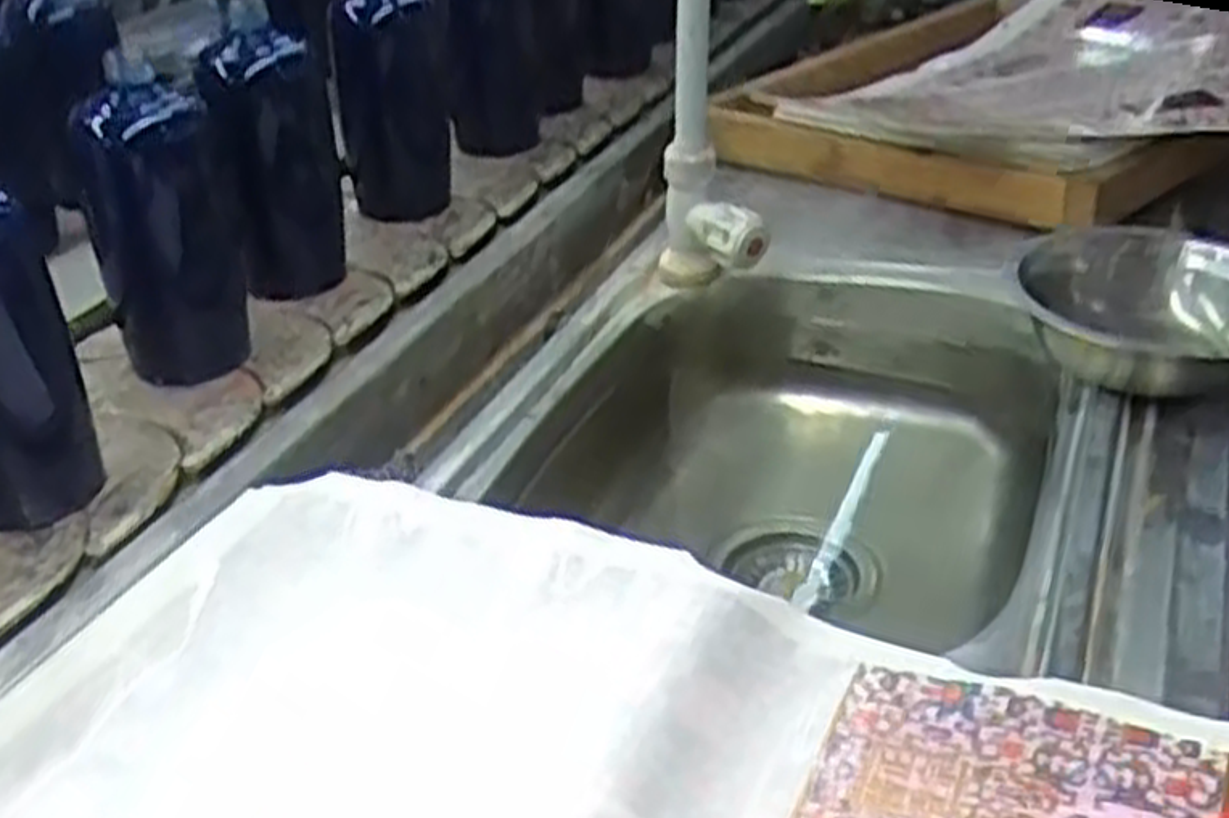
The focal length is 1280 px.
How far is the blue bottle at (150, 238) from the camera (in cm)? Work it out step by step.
Endpoints: (110, 50), (202, 384)
Physical size ≈ 21.4 cm
Size in the image = sqrt((202 - 110)^2 + (384 - 50)^2) = 346 px
Distance from the camera = focal length * physical size / size in the image = 1280 * 21.4 / 346 = 79.2 cm
